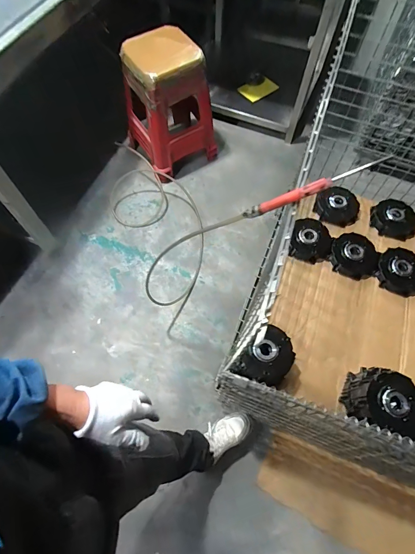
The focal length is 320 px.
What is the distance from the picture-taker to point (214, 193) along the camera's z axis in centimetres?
170.6

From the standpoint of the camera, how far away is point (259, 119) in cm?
175.3

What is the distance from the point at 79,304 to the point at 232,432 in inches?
31.76

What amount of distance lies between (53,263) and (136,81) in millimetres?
845

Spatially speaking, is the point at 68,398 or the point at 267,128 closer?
the point at 68,398

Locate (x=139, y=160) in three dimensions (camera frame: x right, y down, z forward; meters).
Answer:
(-0.348, -0.594, 1.631)

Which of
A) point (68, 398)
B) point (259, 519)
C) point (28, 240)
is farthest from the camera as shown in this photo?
point (28, 240)

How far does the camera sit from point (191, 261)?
1516 millimetres

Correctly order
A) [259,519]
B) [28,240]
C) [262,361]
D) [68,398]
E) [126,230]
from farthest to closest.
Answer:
[126,230], [28,240], [259,519], [262,361], [68,398]

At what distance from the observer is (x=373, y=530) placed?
3.408 feet

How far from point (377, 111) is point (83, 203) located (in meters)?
1.44

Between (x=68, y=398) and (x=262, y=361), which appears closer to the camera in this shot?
(x=68, y=398)

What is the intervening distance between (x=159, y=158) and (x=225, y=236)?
0.49 m

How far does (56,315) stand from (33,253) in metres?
0.30

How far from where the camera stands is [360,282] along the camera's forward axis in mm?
1243

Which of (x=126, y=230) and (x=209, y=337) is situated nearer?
(x=209, y=337)

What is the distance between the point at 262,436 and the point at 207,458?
0.855 feet

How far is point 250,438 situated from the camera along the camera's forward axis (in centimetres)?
118.9

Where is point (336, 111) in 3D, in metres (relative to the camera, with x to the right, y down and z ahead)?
(0.470, -0.601, 1.164)

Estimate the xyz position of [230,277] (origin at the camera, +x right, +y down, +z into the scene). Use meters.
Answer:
(0.104, 0.001, 1.459)

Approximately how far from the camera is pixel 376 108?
1.38 metres

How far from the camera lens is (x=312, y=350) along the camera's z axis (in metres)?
1.15

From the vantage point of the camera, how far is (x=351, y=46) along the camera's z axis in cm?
99.5
